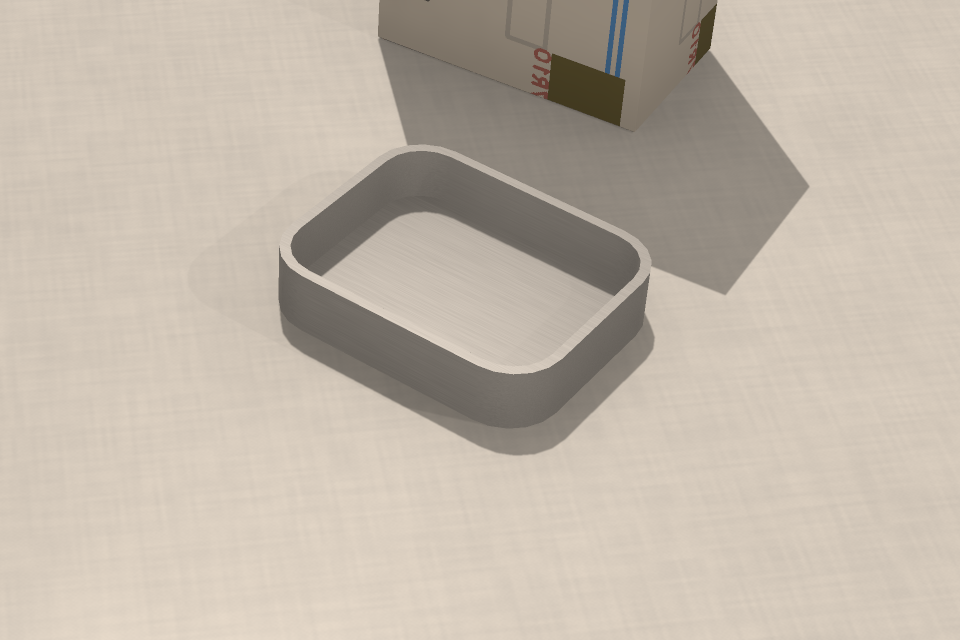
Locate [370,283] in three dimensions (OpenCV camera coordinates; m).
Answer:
(-0.032, -0.011, 0.695)

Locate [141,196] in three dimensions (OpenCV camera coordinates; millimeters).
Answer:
(-102, -37, 724)

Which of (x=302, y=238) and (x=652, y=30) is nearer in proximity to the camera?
(x=302, y=238)

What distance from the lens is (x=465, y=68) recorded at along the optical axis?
784mm

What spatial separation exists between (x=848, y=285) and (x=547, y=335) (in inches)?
3.81

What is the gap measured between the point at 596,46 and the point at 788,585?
0.687ft

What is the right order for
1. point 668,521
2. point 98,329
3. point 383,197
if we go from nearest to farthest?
point 668,521, point 98,329, point 383,197

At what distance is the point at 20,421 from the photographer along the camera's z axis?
0.65 m

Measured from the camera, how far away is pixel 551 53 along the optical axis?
2.503 feet

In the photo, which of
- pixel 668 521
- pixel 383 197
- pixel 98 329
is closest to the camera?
pixel 668 521

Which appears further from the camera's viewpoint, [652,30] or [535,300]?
[652,30]

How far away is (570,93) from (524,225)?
7.3 cm

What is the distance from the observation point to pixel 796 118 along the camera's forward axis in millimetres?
777

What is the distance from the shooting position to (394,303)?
68.8 centimetres

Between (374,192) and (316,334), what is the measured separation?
57 mm

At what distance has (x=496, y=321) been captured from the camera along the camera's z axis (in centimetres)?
68.5

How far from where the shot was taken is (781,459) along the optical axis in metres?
0.65

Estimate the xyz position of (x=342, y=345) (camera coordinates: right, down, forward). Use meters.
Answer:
(-0.039, 0.007, 0.674)

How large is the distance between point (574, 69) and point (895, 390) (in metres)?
0.16

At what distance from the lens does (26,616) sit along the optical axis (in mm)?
593

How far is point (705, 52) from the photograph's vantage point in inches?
31.49

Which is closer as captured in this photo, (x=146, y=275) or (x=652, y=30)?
(x=146, y=275)

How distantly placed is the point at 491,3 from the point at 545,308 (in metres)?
0.12
